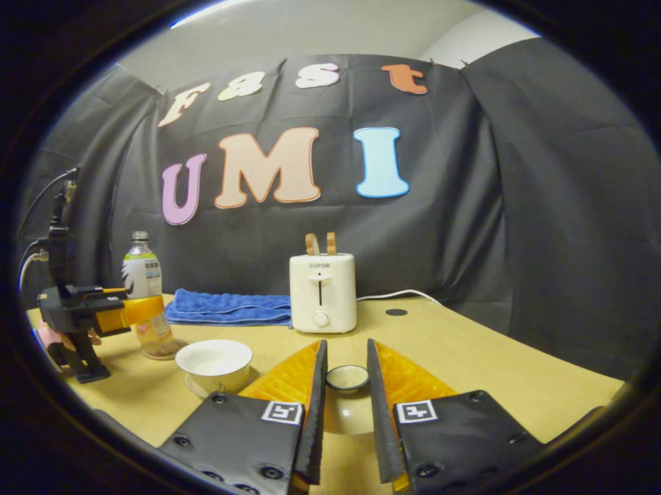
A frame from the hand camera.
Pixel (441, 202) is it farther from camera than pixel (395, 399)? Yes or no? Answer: Yes
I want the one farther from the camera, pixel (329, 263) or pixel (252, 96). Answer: pixel (252, 96)
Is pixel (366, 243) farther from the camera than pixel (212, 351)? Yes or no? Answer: Yes
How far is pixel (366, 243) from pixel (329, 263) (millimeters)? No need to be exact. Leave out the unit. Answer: 314
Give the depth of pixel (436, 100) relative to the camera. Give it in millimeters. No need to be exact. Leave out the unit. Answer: 673
